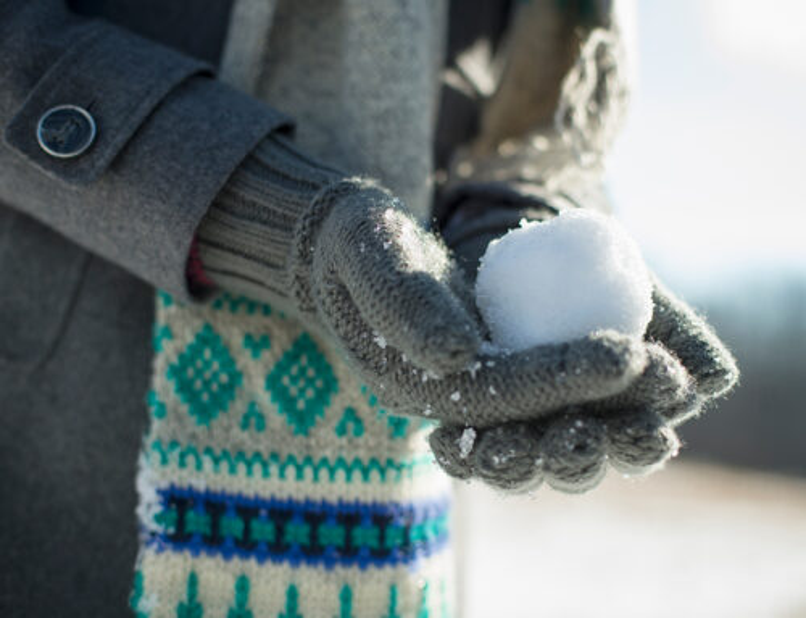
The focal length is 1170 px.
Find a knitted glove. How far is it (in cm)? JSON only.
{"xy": [387, 297], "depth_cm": 45.7}
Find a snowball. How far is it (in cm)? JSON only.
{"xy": [563, 281], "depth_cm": 50.4}
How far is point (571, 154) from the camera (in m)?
0.665
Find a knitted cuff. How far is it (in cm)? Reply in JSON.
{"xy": [261, 220], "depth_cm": 54.6}
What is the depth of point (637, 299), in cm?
49.3
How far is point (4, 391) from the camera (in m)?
0.595
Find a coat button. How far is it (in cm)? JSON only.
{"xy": [66, 131], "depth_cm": 53.8}
